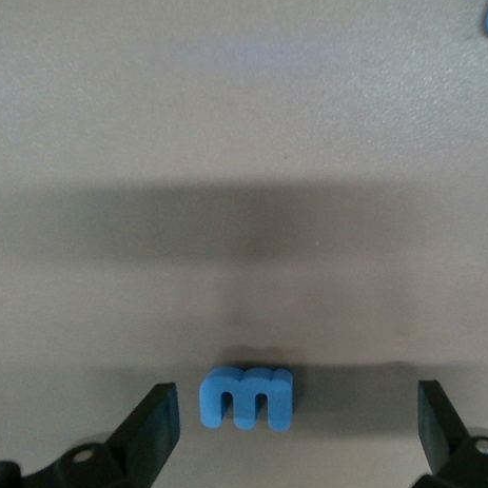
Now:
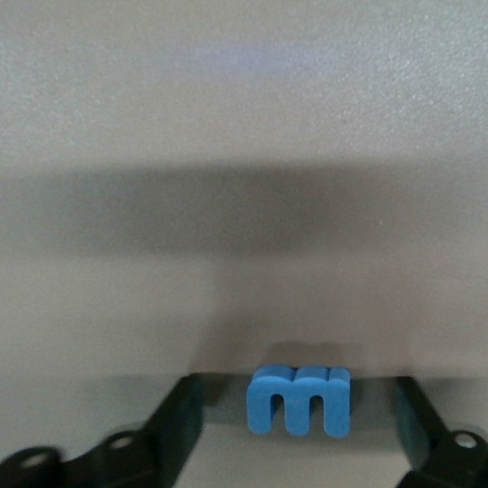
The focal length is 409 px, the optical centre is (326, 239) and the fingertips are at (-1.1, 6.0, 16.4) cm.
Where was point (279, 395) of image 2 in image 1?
[229, 393]
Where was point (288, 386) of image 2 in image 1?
[236, 385]
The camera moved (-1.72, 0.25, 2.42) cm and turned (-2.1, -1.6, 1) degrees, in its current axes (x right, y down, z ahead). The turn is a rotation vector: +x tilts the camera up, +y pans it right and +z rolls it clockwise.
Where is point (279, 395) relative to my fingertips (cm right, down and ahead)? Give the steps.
Same point in image 1: (229, 393)
Lens distortion: small
Without the rotation = (229, 393) rotated by (2.1, 1.6, -1) degrees = (245, 377)
Shift in x = 245 − 279 = -34 px
Pixels from centre = 245 − 326 = -81 px
Depth = (focal length × move right − pixels from centre × move ahead) / shift = (409 × (-1.72) − (-81) × 2.42) / (-34) = (-703.48 − (-196.02)) / (-34) = -507.46 / (-34) = 14.9 cm
Right of the camera = (x − centre x) × depth / focal length = (279 − 326) × 14.9 / 409 = -1.7 cm
Down from the camera = (y − centre y) × depth / focal length = (395 − 239) × 14.9 / 409 = 5.7 cm
From the fingertips = (right, down, depth) − fingertips = (-1.7, 5.7, 14.9) − (-1.1, 6.0, 16.4) = (-0.6, -0.3, -1.5) cm
Between the fingers? yes
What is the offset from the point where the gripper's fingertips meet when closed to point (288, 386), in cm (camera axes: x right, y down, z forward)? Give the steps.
Same point in image 1: (236, 385)
Lens distortion: small
Without the rotation = (236, 385) rotated by (2.1, 1.6, -1) degrees = (251, 369)
Shift in x = 251 − 288 = -37 px
Pixels from centre = 251 − 326 = -75 px
Depth = (focal length × move right − pixels from centre × move ahead) / shift = (409 × (-1.72) − (-75) × 2.42) / (-37) = (-703.48 − (-181.5)) / (-37) = -521.98 / (-37) = 14.1 cm
Right of the camera = (x − centre x) × depth / focal length = (288 − 326) × 14.1 / 409 = -1.3 cm
Down from the camera = (y − centre y) × depth / focal length = (386 − 239) × 14.1 / 409 = 5.1 cm
From the fingertips = (right, down, depth) − fingertips = (-1.3, 5.1, 14.1) − (-1.1, 6.0, 16.4) = (-0.2, -0.9, -2.3) cm
Between the fingers? maybe
